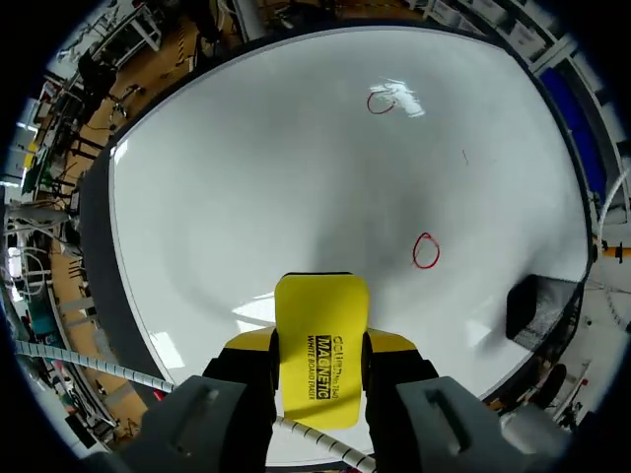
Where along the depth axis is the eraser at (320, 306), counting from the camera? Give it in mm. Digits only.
96
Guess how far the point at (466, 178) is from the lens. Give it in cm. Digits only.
17.5
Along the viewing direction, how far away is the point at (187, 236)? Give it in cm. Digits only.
18.1
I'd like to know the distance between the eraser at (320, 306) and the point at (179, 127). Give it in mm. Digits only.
259
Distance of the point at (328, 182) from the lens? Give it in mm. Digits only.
178
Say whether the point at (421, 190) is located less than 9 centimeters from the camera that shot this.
No.
